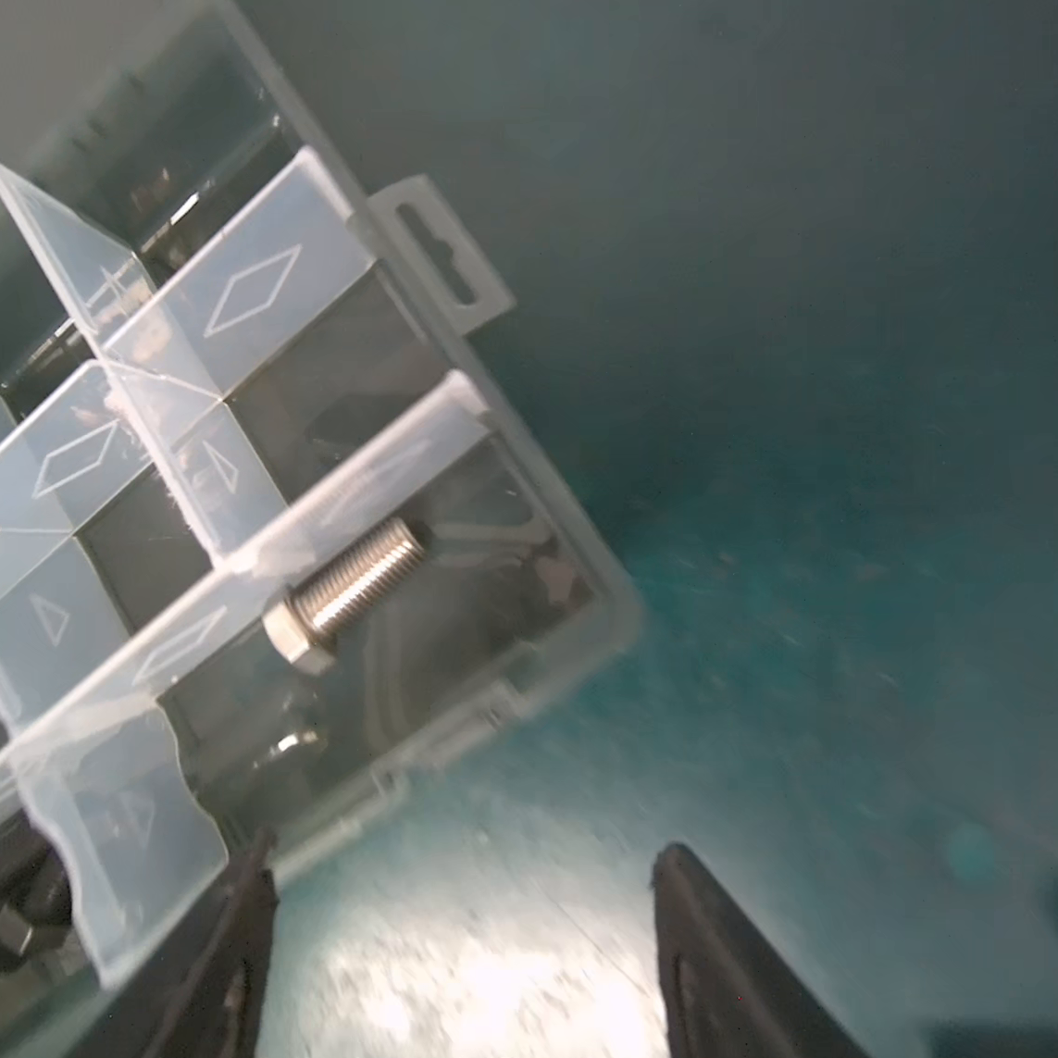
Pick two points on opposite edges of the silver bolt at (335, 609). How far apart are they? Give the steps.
Actual span: about 5.2 cm
Endpoints: (279, 653), (421, 543)
Span in the image = sqrt((421 - 279)^2 + (653 - 543)^2) = 180 px
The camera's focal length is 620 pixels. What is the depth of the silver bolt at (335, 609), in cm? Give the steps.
Distance from the camera = focal length * actual span / span in the image = 620 * 5.2 / 180 = 17.9 cm
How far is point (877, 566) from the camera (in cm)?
17.4
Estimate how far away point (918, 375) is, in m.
0.173
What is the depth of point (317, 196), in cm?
16.6
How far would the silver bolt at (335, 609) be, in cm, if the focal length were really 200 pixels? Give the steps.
Distance from the camera = focal length * actual span / span in the image = 200 * 5.2 / 180 = 5.8 cm
